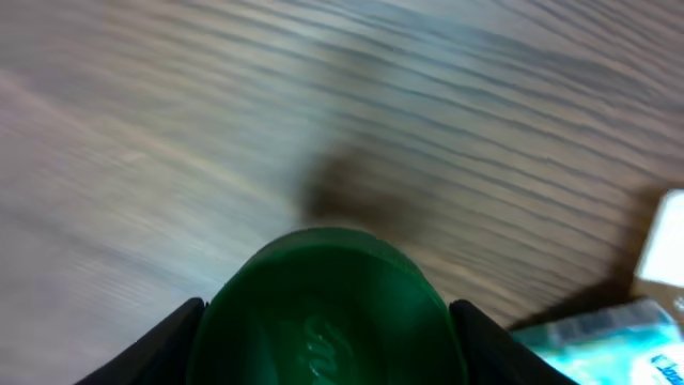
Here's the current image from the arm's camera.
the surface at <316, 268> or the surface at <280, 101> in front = the surface at <316, 268>
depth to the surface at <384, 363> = 8.5 cm
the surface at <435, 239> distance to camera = 18.4 cm
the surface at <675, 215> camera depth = 15.3 cm
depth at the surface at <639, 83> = 15.9 cm
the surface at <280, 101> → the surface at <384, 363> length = 12.6 cm
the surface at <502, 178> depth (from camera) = 17.3 cm
